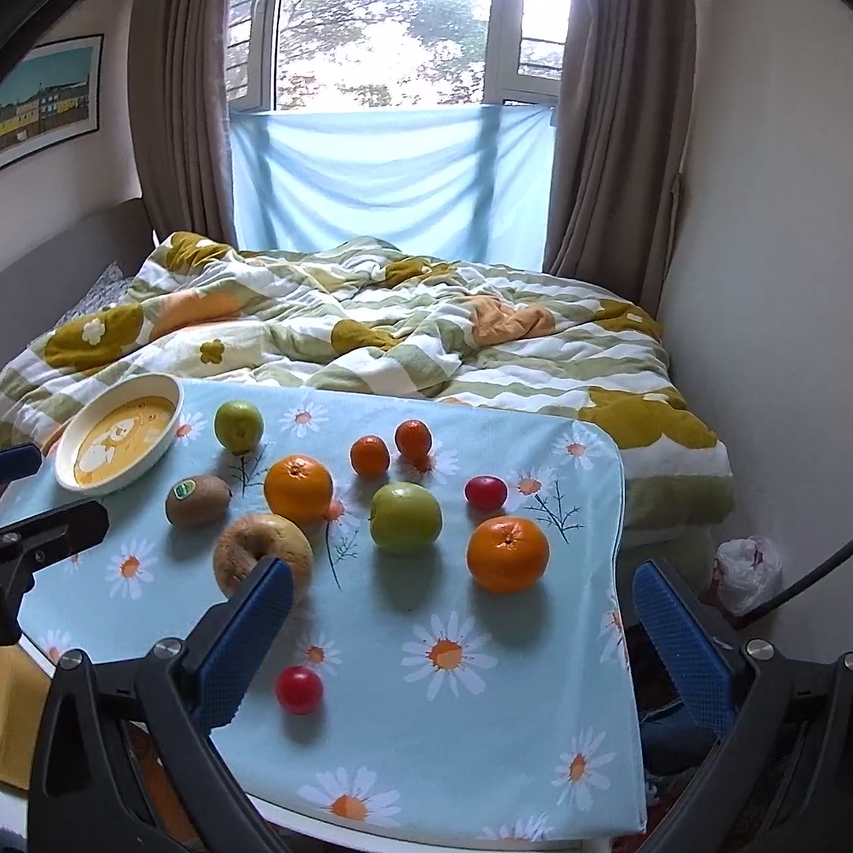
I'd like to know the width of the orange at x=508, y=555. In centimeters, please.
5.7 centimeters wide.

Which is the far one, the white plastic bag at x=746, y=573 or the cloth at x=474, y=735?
The white plastic bag is the more distant one.

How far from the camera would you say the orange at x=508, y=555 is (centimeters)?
That's 26.2 centimeters.

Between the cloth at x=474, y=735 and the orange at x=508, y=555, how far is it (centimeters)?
Around 12.4 centimeters.

